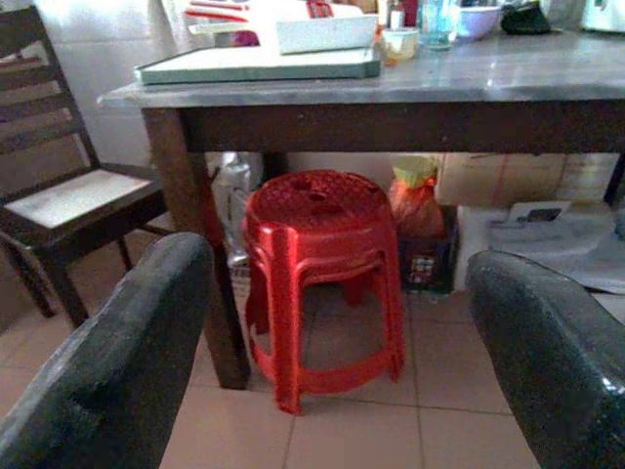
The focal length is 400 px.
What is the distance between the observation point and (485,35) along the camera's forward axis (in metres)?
0.829

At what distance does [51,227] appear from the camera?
0.795m

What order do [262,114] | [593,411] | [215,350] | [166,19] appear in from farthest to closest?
1. [166,19]
2. [215,350]
3. [262,114]
4. [593,411]

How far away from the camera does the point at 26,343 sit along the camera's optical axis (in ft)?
3.296

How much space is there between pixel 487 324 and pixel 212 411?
0.890 meters

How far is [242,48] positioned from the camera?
69.3cm

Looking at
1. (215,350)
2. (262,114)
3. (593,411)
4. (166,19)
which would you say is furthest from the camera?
(166,19)

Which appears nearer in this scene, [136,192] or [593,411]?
[593,411]

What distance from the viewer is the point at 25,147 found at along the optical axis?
0.948m

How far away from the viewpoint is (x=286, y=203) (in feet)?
2.431

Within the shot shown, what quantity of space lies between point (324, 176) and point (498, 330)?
76.0cm

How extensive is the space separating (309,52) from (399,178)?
0.513 metres

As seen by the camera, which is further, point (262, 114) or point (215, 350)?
point (215, 350)

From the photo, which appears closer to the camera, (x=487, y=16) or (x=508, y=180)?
(x=487, y=16)

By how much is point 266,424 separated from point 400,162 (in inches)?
27.78

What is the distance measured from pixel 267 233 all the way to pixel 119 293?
0.606 meters

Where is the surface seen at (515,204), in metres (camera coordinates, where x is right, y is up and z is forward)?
(0.470, 0.066, 0.931)

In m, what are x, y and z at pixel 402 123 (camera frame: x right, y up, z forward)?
(0.111, 0.139, 0.505)

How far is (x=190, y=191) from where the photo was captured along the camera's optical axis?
61.2 centimetres

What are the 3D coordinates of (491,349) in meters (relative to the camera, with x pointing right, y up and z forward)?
(0.040, -0.026, 0.089)

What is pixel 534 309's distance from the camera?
71 mm

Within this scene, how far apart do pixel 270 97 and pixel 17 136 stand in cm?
79.4

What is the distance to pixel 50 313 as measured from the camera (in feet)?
3.521
